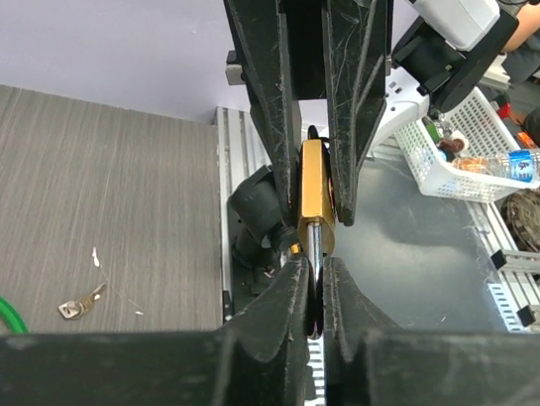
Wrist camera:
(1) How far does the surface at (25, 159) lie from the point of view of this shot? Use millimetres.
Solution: around 603 mm
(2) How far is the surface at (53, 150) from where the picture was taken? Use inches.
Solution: around 24.6 in
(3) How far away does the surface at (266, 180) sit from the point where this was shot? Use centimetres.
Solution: around 50.3 cm
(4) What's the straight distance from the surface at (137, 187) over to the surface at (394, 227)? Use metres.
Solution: around 0.422 m
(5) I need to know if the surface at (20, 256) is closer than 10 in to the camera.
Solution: no
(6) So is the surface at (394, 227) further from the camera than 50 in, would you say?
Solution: no
